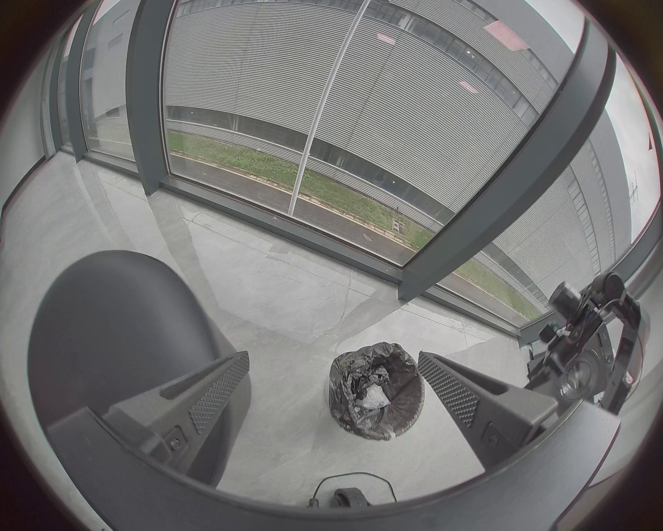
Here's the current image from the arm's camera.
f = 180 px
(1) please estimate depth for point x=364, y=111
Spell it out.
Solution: forty-four centimetres
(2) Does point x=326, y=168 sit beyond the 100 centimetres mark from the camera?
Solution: no
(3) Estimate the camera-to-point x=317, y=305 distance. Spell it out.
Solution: sixty-nine centimetres
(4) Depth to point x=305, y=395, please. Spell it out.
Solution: forty-nine centimetres
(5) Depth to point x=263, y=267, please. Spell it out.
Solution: seventy centimetres
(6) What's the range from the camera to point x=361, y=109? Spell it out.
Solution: forty-four centimetres
